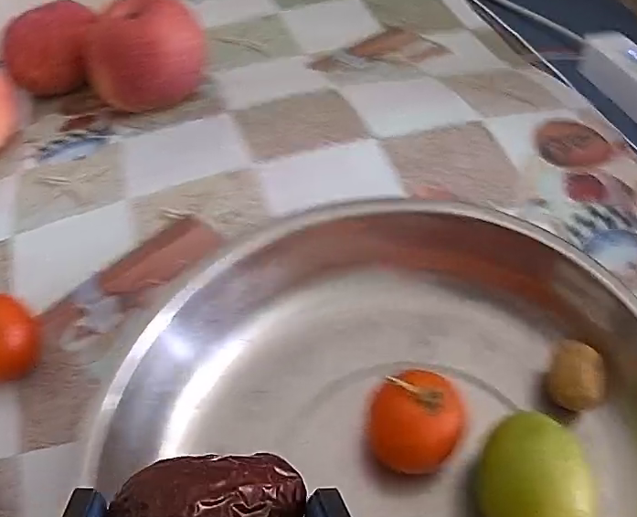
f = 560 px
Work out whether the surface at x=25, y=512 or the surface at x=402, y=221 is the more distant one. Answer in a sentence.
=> Out of the surface at x=25, y=512 and the surface at x=402, y=221, the one further from the camera is the surface at x=402, y=221.
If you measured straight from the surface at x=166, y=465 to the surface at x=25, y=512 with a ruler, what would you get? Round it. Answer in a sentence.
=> The distance separating the surface at x=166, y=465 and the surface at x=25, y=512 is roughly 5 inches.
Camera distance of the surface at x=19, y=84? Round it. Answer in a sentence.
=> From where the picture was taken, the surface at x=19, y=84 is about 14 inches away.
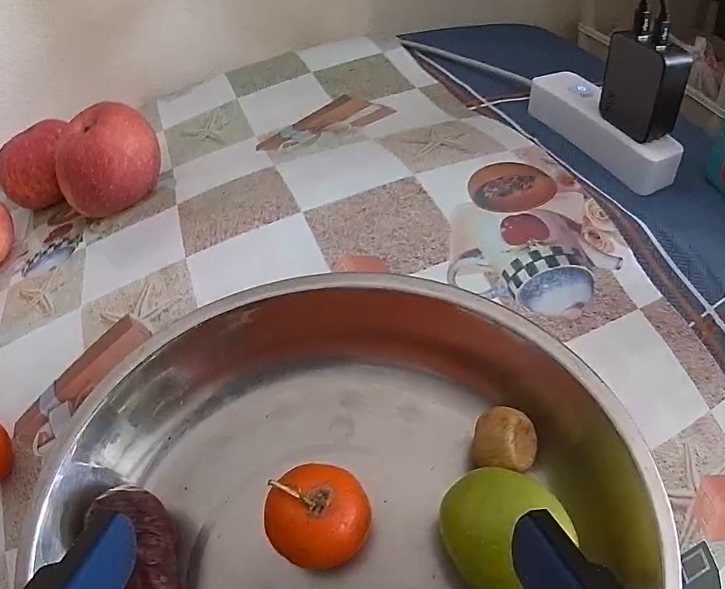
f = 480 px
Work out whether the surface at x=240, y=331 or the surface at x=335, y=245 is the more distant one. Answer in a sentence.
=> Out of the surface at x=240, y=331 and the surface at x=335, y=245, the one further from the camera is the surface at x=335, y=245.
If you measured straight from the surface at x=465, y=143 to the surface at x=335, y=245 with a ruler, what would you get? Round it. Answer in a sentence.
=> The distance separating the surface at x=465, y=143 and the surface at x=335, y=245 is roughly 5 inches.
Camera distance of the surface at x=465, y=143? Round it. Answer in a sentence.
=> From where the picture was taken, the surface at x=465, y=143 is about 11 inches away.
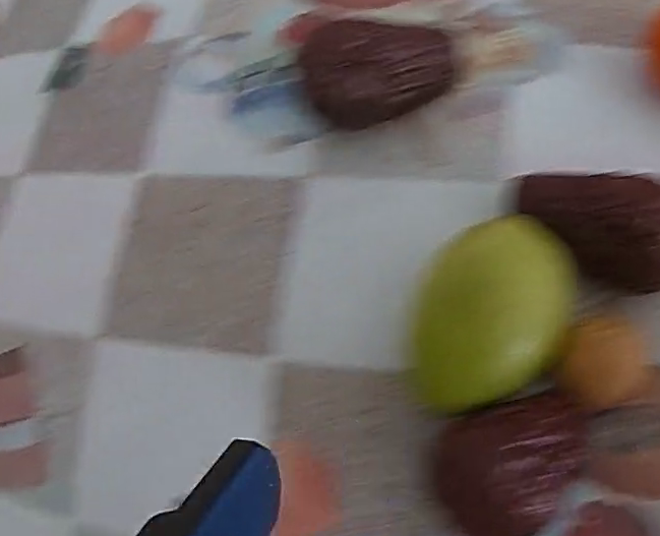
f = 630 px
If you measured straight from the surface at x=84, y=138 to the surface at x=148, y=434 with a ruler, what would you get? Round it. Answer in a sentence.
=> The distance separating the surface at x=84, y=138 and the surface at x=148, y=434 is roughly 5 inches.
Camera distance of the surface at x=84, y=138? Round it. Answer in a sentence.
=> From where the picture was taken, the surface at x=84, y=138 is about 9 inches away.
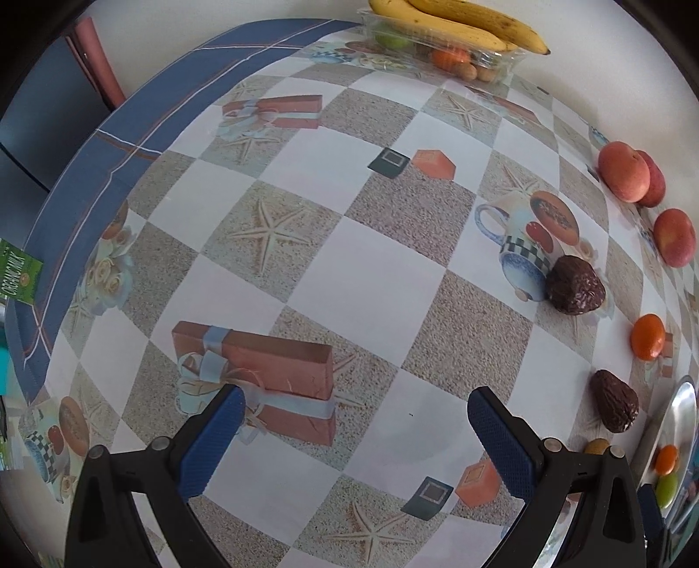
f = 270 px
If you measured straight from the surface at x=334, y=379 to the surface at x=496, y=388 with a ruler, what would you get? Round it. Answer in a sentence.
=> The distance separating the surface at x=334, y=379 and the surface at x=496, y=388 is roughly 3 inches.
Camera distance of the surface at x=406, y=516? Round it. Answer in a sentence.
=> From where the picture was taken, the surface at x=406, y=516 is about 4 inches away.
